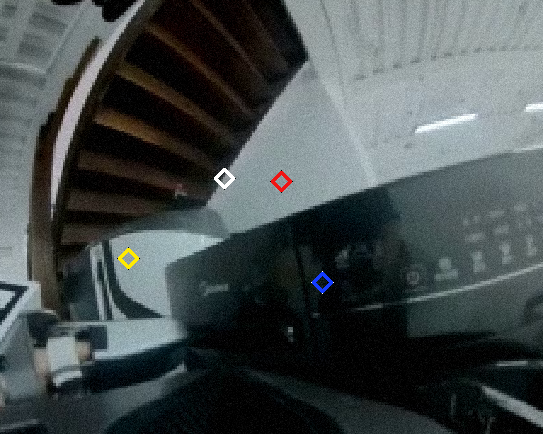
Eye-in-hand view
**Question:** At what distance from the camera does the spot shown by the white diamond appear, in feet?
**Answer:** Its depth is about 7 ft.

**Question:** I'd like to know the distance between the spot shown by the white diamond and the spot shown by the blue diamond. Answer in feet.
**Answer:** Close to 6 ft.

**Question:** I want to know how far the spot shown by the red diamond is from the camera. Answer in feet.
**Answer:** 6 ft from the camera.

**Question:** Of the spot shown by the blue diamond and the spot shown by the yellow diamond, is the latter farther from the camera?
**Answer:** Yep.

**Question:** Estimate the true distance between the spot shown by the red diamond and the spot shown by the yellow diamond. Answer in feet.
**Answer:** About 5 ft, straight-line.

